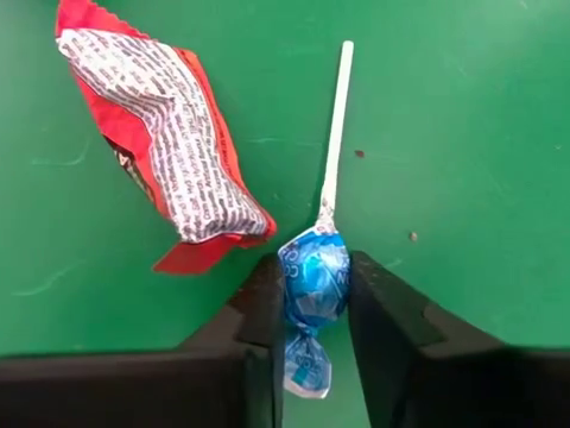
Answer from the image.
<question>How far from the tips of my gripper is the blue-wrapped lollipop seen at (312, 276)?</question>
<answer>It measures 1.5 centimetres.</answer>
